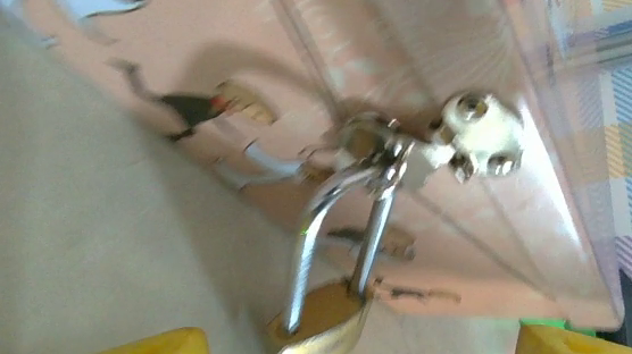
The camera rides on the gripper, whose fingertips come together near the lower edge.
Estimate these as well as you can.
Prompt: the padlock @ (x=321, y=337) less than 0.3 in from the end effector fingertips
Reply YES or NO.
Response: NO.

